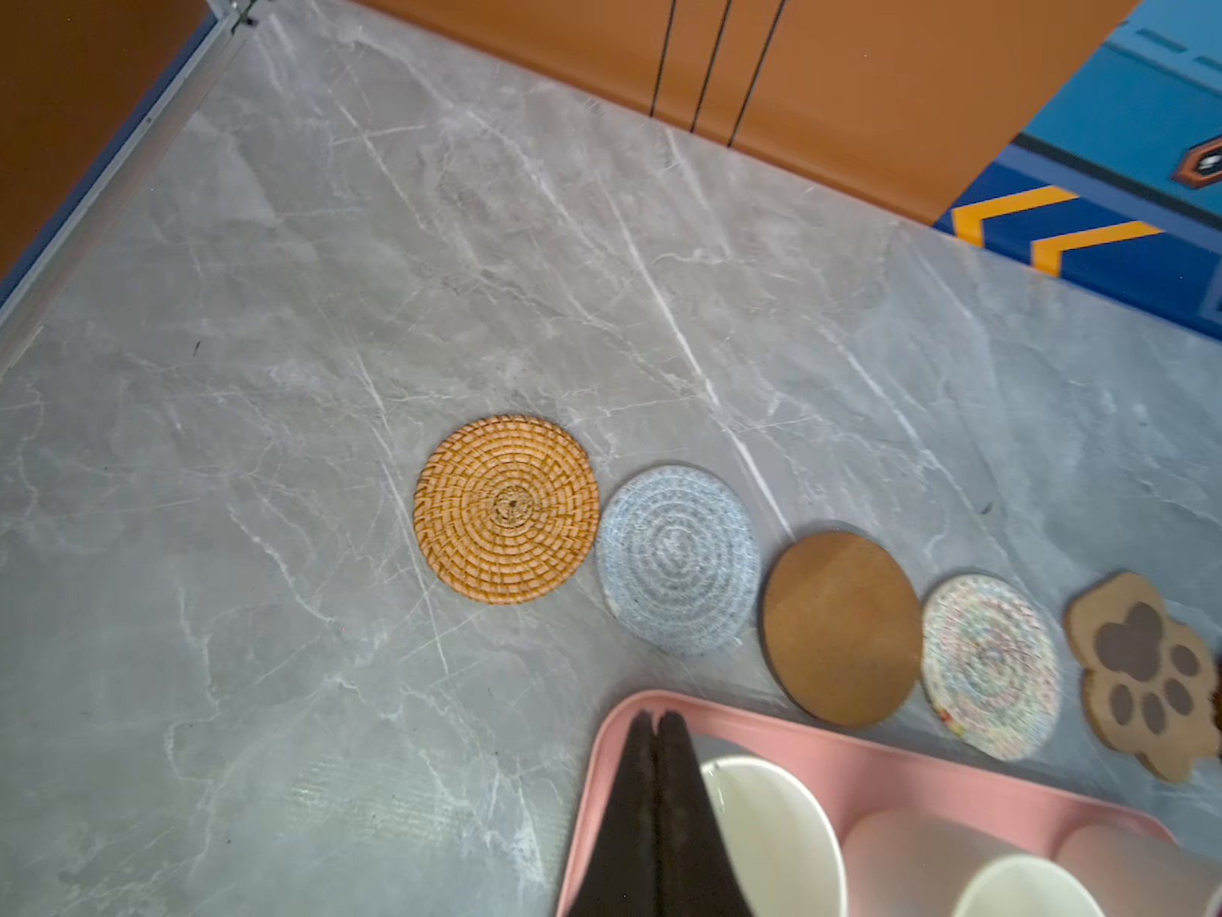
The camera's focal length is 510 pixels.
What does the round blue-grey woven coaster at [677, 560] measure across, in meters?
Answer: 0.101 m
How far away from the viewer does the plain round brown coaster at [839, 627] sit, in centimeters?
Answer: 31.8 cm
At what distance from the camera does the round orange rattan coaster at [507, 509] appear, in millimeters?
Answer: 307 mm
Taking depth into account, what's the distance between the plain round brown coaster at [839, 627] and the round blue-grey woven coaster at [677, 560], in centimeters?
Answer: 10.8 cm
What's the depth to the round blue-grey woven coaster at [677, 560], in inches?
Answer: 12.4 in
